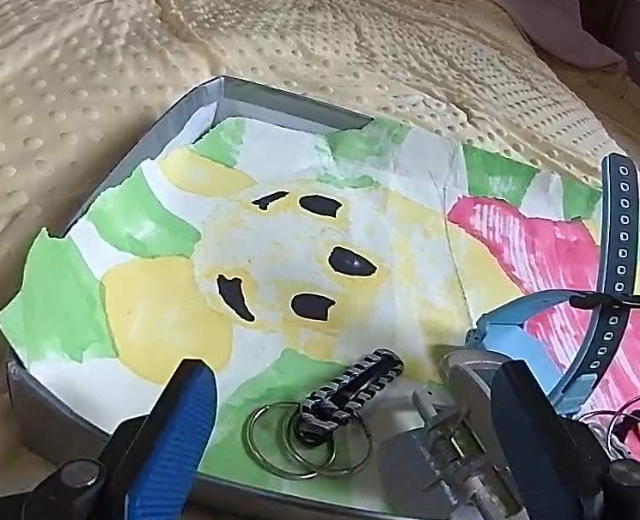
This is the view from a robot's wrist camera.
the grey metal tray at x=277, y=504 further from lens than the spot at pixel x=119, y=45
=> no
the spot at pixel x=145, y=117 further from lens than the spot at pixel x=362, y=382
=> yes
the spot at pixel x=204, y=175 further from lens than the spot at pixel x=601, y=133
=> no
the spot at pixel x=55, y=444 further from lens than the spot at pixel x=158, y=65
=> no
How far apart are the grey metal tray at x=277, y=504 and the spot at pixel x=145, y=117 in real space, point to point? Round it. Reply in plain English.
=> About 25cm.
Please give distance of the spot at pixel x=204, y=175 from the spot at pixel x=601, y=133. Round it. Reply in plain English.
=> They're about 55cm apart.
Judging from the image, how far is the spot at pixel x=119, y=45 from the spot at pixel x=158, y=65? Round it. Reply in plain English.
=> 5cm
